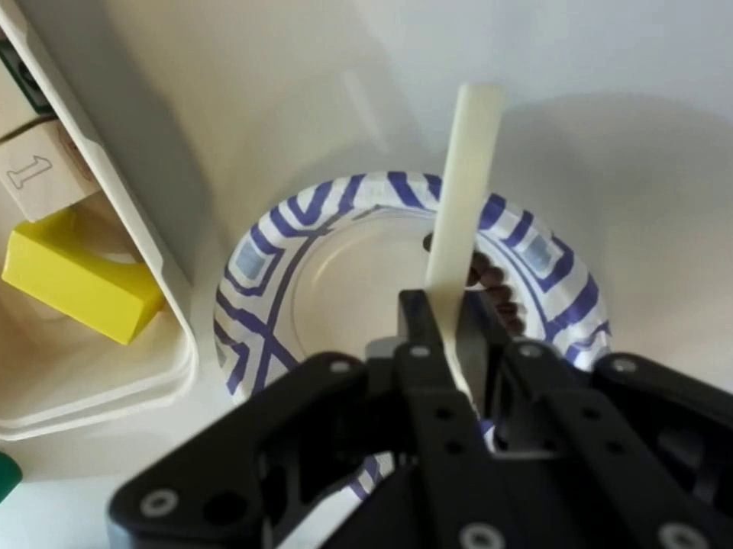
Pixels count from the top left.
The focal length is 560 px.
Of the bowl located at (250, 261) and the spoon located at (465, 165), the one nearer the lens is the spoon.
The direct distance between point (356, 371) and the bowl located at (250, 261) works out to 97 millimetres.
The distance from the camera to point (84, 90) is 225 millimetres.
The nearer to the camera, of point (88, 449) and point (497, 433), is point (497, 433).
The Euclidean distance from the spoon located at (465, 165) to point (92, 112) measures 163 millimetres.
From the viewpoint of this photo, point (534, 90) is 198 millimetres away.
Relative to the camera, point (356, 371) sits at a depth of 119 millimetres.
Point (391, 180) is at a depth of 179 millimetres.
